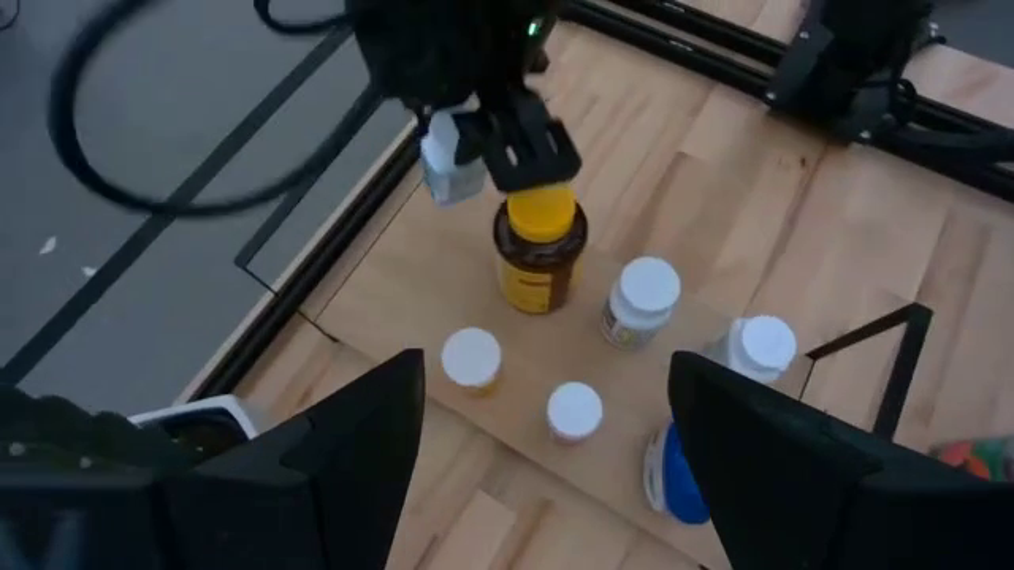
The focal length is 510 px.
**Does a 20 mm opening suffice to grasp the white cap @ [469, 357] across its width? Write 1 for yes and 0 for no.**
0

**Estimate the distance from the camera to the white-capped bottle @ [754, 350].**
364 mm

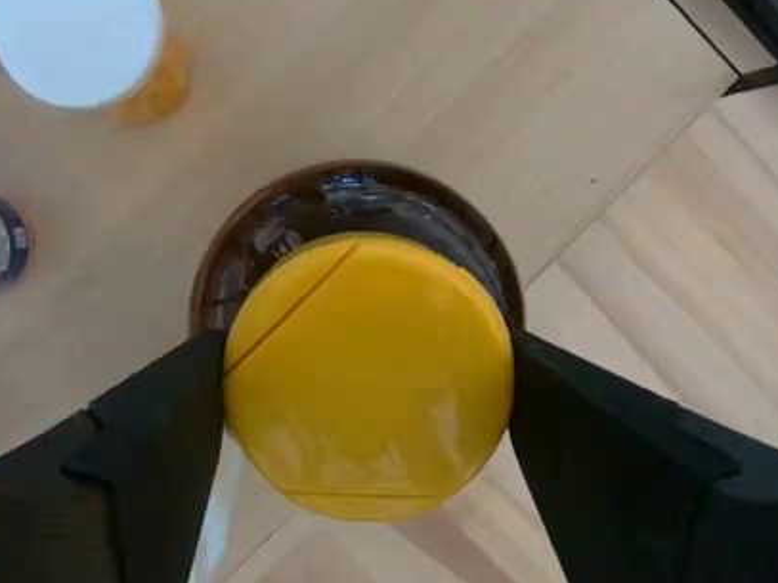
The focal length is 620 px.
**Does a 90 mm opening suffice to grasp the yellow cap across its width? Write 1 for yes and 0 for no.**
1

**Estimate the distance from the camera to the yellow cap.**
94 mm

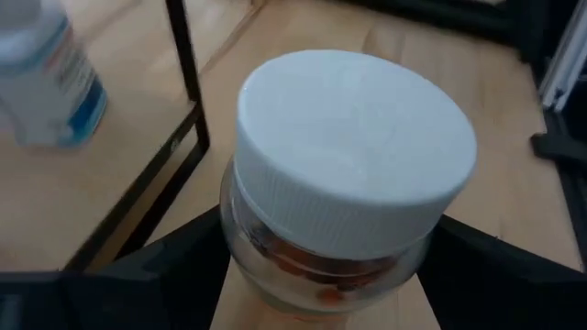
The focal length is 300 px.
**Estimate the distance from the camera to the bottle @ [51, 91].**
137 mm

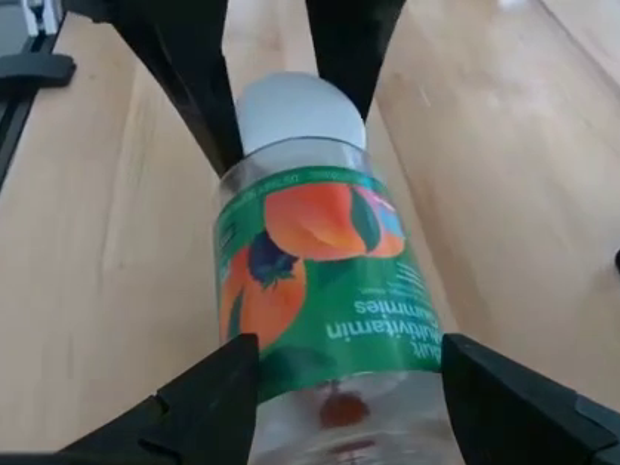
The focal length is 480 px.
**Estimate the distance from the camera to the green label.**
110 mm

